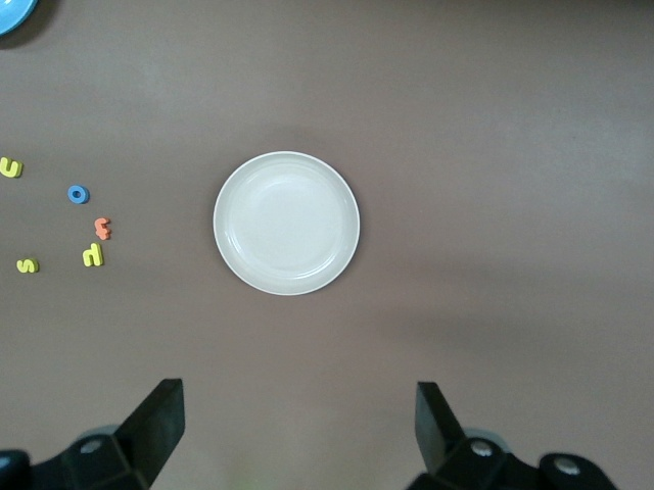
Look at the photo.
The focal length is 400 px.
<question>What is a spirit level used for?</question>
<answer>A spirit level is used to check whether a surface is level or upright.</answer>
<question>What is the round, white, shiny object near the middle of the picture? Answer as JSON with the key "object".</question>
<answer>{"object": "plate"}</answer>
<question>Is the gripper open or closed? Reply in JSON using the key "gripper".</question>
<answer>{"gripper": "open"}</answer>
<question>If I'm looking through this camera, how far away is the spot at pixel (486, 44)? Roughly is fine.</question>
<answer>51 cm</answer>
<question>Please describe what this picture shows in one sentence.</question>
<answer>A white plate sits on a plain greyish-brown surface with small colourful letters to its left, part of a blue round item in the top left corner, and two black gripper fingers at the bottom.</answer>
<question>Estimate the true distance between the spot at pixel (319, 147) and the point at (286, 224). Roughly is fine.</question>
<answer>11 cm</answer>
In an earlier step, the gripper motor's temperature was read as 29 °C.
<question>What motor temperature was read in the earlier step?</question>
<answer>The motor temperature was read as 29 °C.</answer>
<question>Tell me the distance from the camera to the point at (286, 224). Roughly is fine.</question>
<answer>56 cm</answer>
